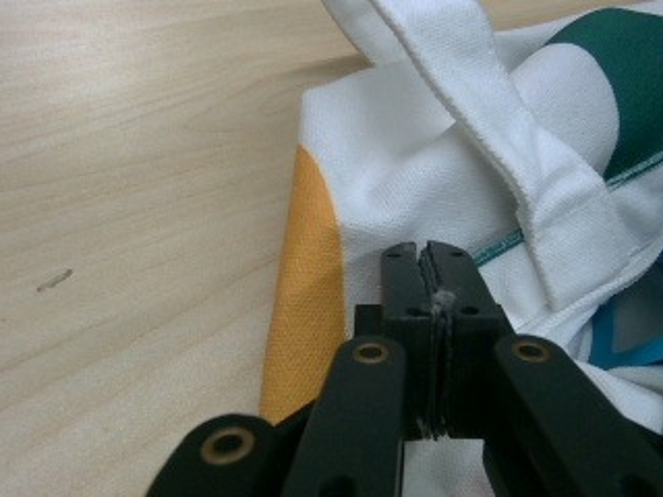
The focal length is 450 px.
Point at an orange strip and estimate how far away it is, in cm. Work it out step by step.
Pixel: (307, 336)
Edge pixels: (278, 283), (342, 293)
Apparent size = √((342 − 278)² + (293 − 283)²) = 65 px
Actual size ≈ 1.4 cm
Distance = focal length × actual size / apparent size = 450 × 1.4 / 65 = 9.7 cm
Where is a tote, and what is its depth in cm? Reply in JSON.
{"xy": [523, 143], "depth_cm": 10.2}
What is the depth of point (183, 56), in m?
0.16
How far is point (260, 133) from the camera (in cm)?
15.7
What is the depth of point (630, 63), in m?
0.14
